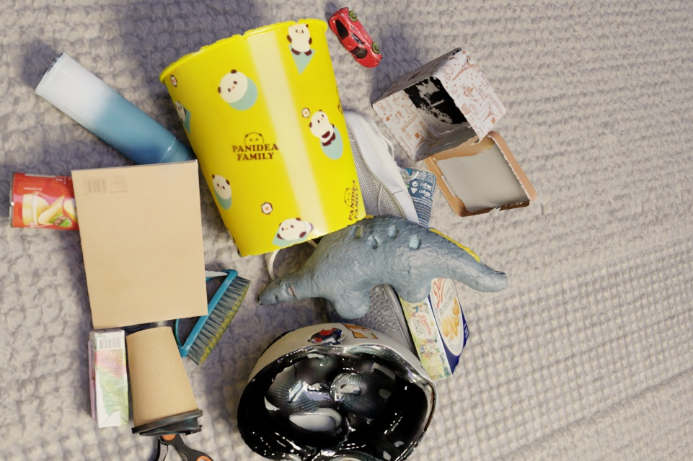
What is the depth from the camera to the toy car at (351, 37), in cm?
105.2
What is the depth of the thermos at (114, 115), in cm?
87.1
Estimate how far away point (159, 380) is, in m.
0.821
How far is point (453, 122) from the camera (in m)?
1.019
